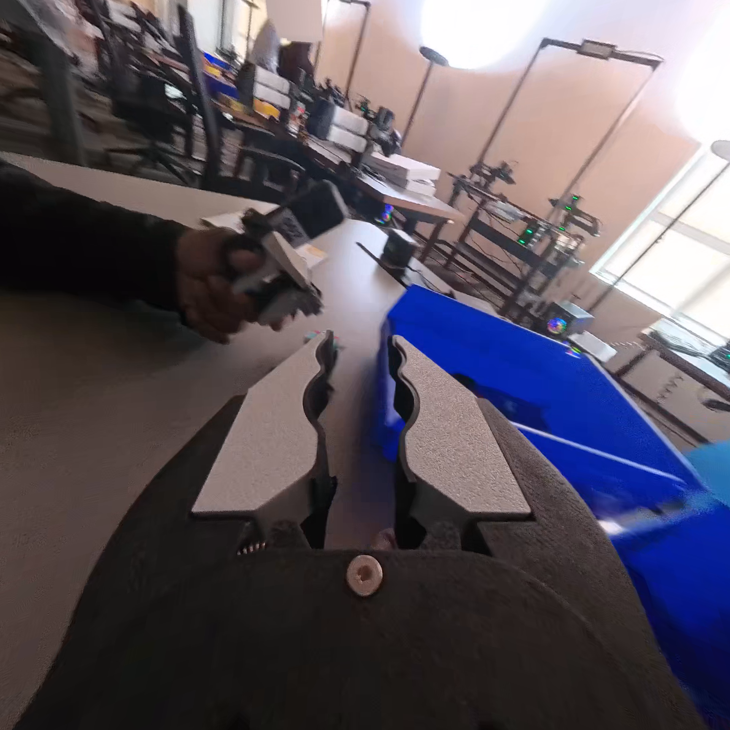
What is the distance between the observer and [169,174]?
2681 mm

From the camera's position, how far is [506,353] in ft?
1.441

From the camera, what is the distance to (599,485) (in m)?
0.284

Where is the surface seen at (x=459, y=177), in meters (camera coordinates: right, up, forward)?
(0.896, 1.769, 2.894)

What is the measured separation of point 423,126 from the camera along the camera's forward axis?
4.114m

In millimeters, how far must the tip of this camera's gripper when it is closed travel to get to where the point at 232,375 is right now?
204

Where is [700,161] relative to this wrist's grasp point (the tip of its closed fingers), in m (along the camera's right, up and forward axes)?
(2.831, 1.704, 2.433)

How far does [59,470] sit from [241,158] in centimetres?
185.7

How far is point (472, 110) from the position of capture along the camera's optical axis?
12.032 ft

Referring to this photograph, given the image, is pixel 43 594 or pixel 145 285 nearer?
pixel 43 594

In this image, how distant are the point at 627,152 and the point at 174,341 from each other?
4144 mm

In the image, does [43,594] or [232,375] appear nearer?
[43,594]

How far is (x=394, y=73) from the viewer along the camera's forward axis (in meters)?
4.210

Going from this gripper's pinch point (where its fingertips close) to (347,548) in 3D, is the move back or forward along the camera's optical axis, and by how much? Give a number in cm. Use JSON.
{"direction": "forward", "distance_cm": 7.4}

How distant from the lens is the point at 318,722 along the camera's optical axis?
3.7cm

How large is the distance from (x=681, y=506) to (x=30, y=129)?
4.006m

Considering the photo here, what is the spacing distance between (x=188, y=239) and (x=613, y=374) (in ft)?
8.489

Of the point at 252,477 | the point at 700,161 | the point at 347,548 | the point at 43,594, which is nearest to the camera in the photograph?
the point at 252,477

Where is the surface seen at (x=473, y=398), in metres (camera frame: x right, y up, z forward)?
(0.034, -0.010, 0.096)

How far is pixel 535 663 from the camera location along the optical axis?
4.2 centimetres

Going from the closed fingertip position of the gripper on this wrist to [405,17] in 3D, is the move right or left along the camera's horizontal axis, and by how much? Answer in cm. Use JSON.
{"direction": "right", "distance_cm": 51.9}

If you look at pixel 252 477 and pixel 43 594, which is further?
pixel 43 594

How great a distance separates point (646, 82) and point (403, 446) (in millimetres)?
3150

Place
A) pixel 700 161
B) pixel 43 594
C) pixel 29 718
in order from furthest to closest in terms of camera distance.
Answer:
pixel 700 161 → pixel 43 594 → pixel 29 718

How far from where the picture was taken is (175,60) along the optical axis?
9.562ft

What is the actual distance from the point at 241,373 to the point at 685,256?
399.3 cm

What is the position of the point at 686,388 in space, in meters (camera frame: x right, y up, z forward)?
(2.929, -0.210, 2.794)
